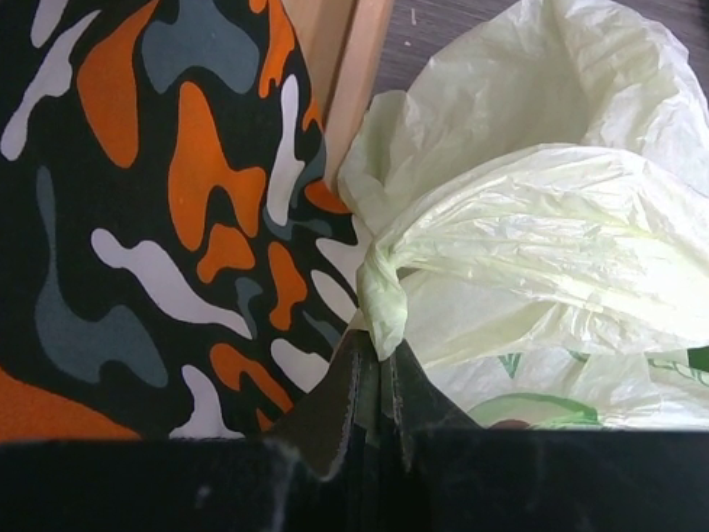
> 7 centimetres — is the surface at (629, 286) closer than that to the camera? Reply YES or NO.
NO
